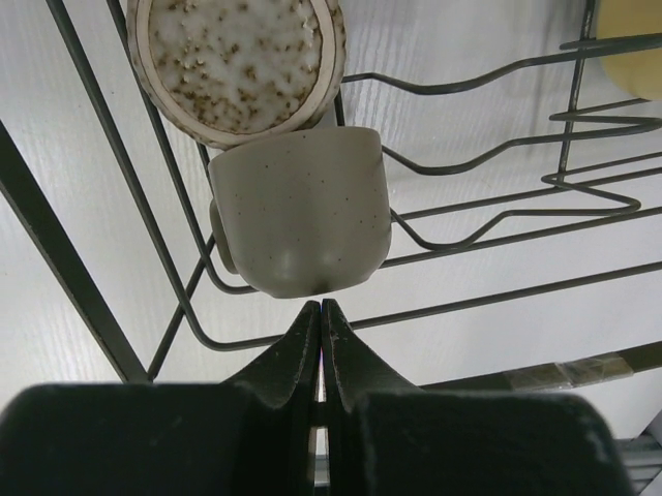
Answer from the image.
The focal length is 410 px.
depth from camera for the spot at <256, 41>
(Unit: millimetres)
About 121 millimetres from the camera.
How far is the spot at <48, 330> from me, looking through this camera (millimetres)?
About 244 millimetres from the camera.
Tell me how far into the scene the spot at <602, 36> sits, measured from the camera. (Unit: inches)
6.6 inches.
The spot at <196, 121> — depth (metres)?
Looks like 0.130 metres.
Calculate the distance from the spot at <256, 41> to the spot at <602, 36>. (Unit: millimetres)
Just about 145 millimetres.
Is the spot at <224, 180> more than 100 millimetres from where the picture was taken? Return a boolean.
True
